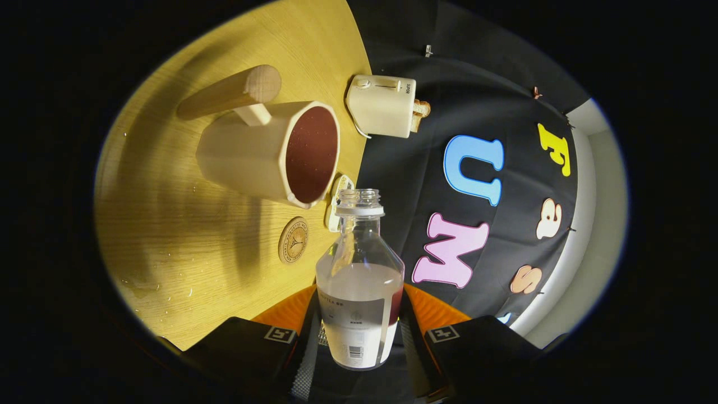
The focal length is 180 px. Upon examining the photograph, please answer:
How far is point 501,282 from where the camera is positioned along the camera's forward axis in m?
0.69

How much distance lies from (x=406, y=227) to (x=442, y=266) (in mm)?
271

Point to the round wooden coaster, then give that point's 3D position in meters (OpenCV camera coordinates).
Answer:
(294, 239), at (-0.118, 0.059, 0.288)

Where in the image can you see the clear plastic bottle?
(359,280)

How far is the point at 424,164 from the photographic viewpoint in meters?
0.72

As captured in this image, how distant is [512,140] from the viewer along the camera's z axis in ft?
2.09

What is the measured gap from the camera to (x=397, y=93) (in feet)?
1.07

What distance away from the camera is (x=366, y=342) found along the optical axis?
9.7 centimetres

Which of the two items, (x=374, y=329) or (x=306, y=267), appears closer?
(x=374, y=329)

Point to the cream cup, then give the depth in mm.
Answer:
[269, 151], 79 mm

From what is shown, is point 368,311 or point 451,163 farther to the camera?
point 451,163

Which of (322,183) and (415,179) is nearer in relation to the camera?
(322,183)

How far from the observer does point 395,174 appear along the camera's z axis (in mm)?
738

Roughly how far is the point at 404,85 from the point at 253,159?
0.41 metres

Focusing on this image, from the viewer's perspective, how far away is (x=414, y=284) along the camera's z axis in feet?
2.48

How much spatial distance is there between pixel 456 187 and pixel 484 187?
14.1 centimetres

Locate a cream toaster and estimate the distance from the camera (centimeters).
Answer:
[382, 106], 35.1 centimeters

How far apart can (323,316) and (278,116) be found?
0.15m

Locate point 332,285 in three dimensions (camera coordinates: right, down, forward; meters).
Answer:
(-0.019, 0.052, 0.099)

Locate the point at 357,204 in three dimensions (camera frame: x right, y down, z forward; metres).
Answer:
(-0.005, -0.003, 0.108)

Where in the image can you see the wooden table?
[185,236]

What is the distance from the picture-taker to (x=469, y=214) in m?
0.70
